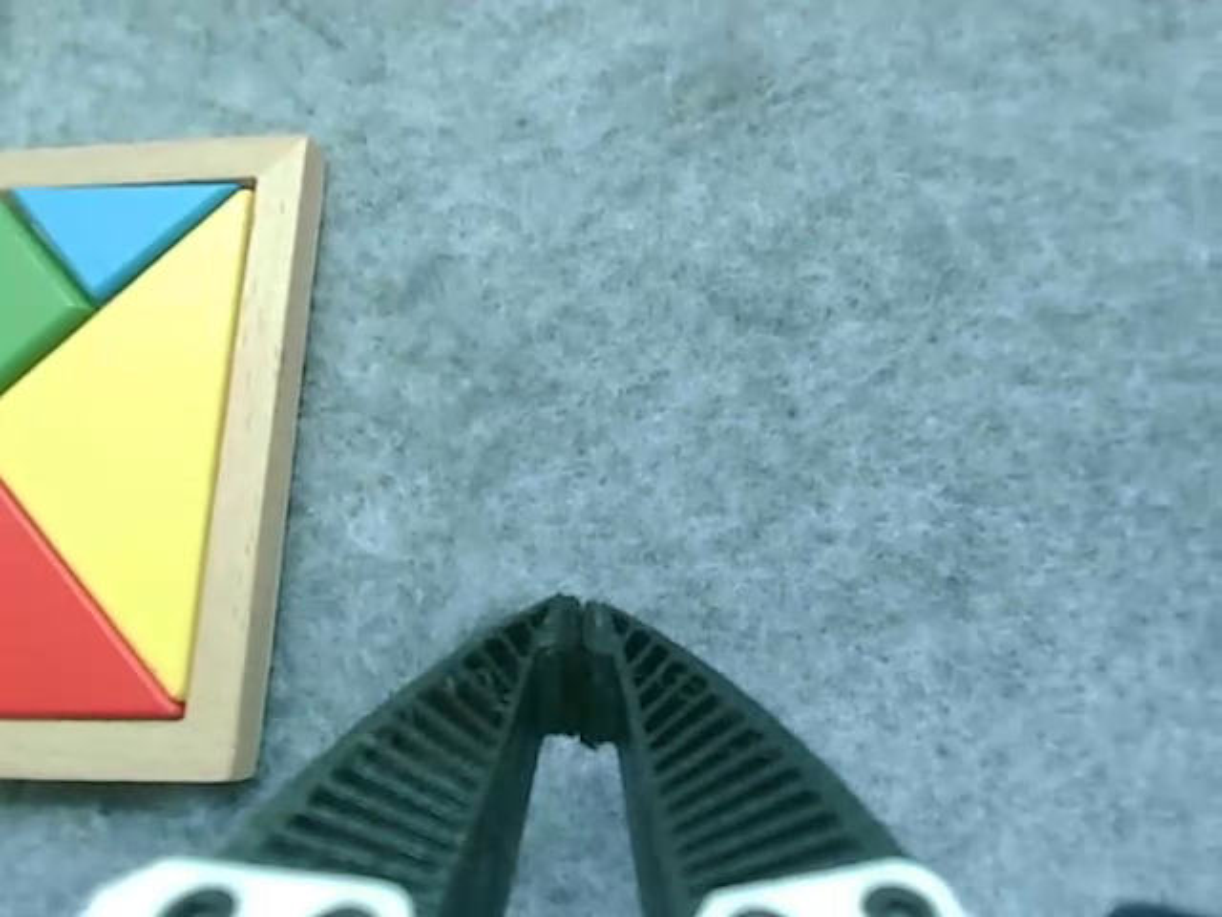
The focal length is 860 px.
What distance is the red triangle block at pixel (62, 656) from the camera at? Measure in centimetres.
14.3
